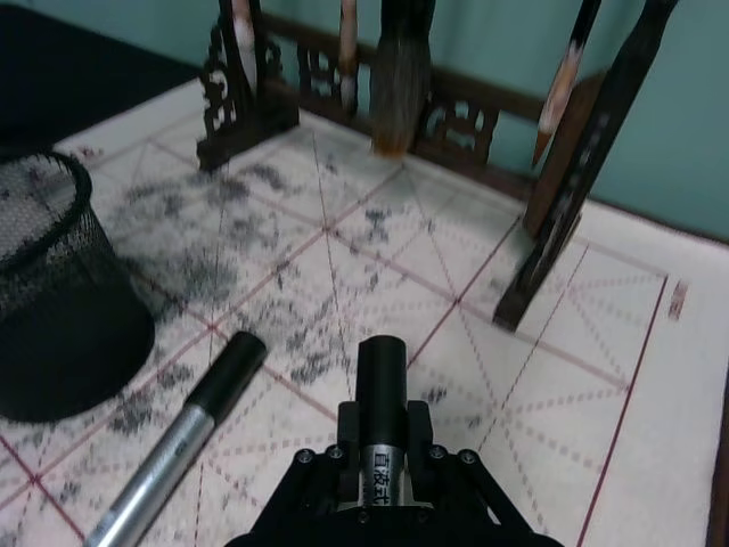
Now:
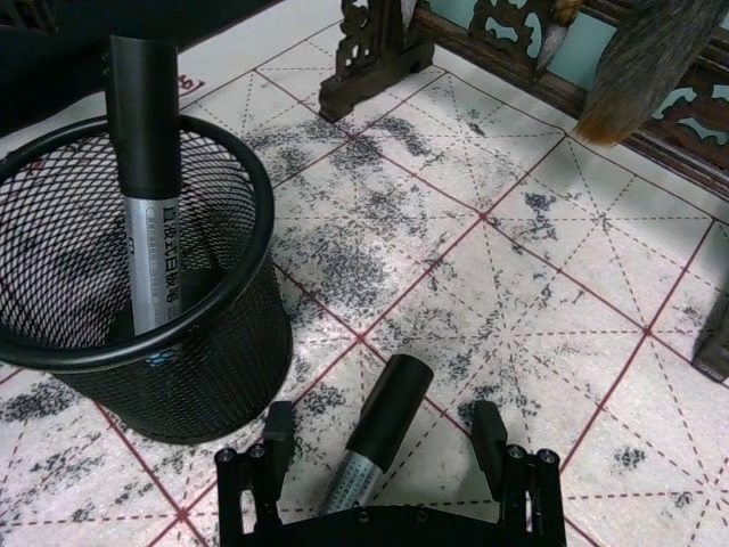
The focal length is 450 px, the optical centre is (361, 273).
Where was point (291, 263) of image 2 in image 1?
[159, 277]
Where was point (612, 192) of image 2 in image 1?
[438, 204]
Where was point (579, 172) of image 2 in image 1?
[413, 192]
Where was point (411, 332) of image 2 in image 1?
[257, 320]
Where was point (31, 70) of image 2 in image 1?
out of view
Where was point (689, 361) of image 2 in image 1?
[490, 321]
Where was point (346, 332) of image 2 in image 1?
[200, 324]
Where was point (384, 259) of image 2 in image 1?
[238, 267]
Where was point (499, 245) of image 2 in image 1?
[339, 249]
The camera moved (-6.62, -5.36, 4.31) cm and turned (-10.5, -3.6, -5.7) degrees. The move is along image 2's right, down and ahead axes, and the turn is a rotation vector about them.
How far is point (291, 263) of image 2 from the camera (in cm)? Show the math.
In image 1: (159, 277)
Lens distortion: small
Corrected for the turn = (159, 277) rotated by (10.5, 3.6, 5.7) degrees = (193, 176)
Disparity in x = 193 - 291 = -98 px
Pixels from centre = 193 - 361 = -168 px
Depth = (focal length * move right - pixels from centre * move ahead) / disparity = (450 * (-6.62) - (-168) * 4.31) / (-98) = (-2979 - (-724.08)) / (-98) = -2254.92 / (-98) = 23.0 cm
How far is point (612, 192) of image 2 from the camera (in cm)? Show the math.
In image 1: (438, 204)
Lens distortion: small
Corrected for the turn = (438, 204) rotated by (10.5, 3.6, 5.7) degrees = (483, 125)
Disparity in x = 483 - 612 = -129 px
Pixels from centre = 483 - 361 = 122 px
Depth = (focal length * move right - pixels from centre * move ahead) / disparity = (450 * (-6.62) - 122 * 4.31) / (-129) = (-2979 - 525.82) / (-129) = -3504.82 / (-129) = 27.2 cm
